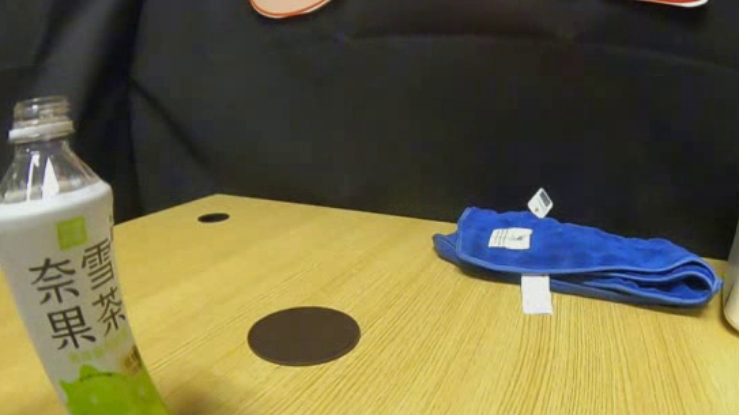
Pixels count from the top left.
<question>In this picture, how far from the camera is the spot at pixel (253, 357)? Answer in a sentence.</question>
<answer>From where the picture was taken, the spot at pixel (253, 357) is about 31.9 centimetres away.</answer>
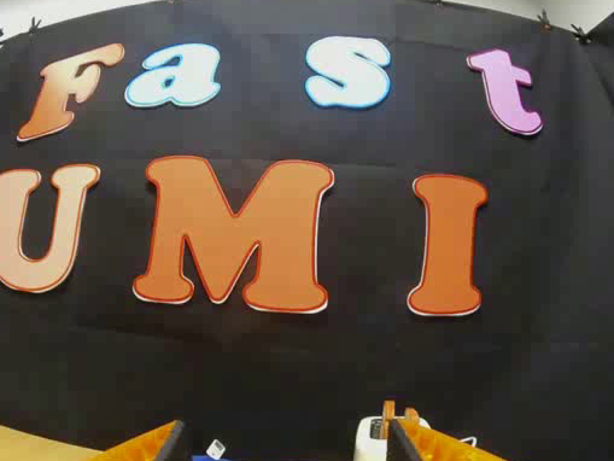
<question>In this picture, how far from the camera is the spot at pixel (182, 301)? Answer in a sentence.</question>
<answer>From where the picture was taken, the spot at pixel (182, 301) is about 68.4 centimetres away.</answer>
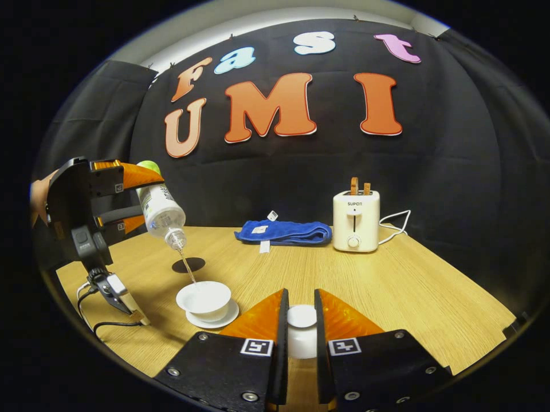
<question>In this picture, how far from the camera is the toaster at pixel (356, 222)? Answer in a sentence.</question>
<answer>From where the picture was taken, the toaster at pixel (356, 222) is about 40.9 centimetres away.</answer>
